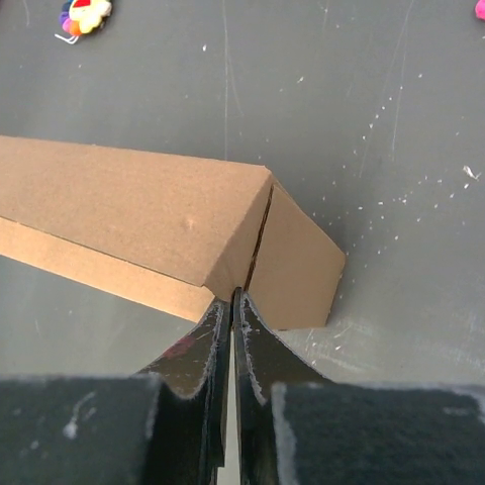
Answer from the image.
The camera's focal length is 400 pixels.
<question>If the gripper is at the image centre, which way, left or right, must it move in the image to reach the cardboard near (161, 231)?
(A) right
(B) left</question>
<answer>B</answer>
<question>Which half of a non-mirrored copy of this photo contains the flower toy near (83, 15), right or left?
(A) right
(B) left</question>
<answer>B</answer>
<question>Imagine wiping the image blank with a sideways stroke beginning at the left border. Does the flower toy near (83, 15) vanish ahead of the centre point?
(A) yes
(B) no</question>
<answer>A</answer>
